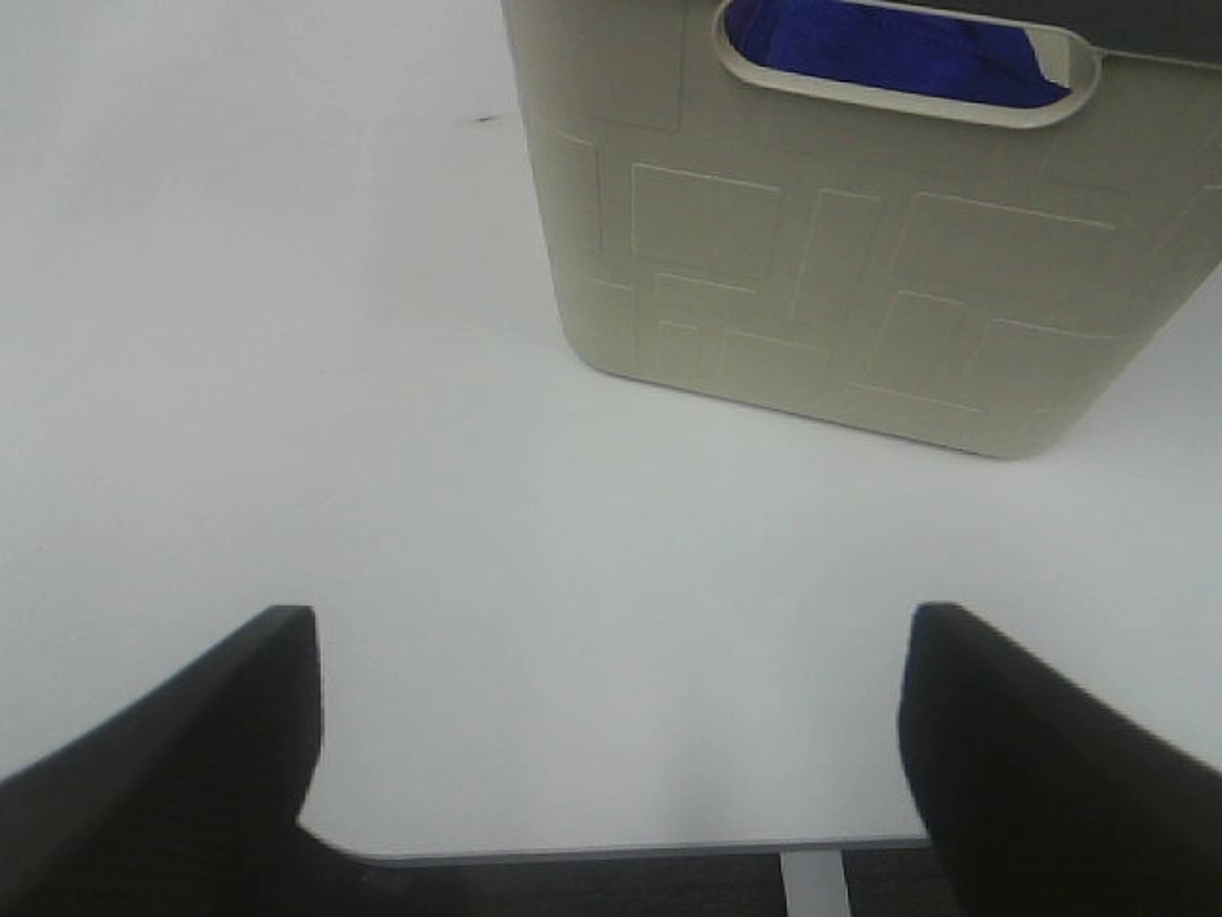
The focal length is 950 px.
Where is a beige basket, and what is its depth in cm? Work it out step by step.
Position in the image: (841, 251)
Endpoints: (535, 186), (1207, 278)
Size in pixels = sqrt((1207 - 535)**2 + (278 - 186)**2) = 678 px
True size ~ 18.0 cm
Depth = focal length * true size / size in pixels = 950 * 18.0 / 678 = 25.2 cm
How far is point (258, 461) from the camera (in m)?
0.329
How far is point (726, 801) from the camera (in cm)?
27.2
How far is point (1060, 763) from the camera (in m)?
0.087
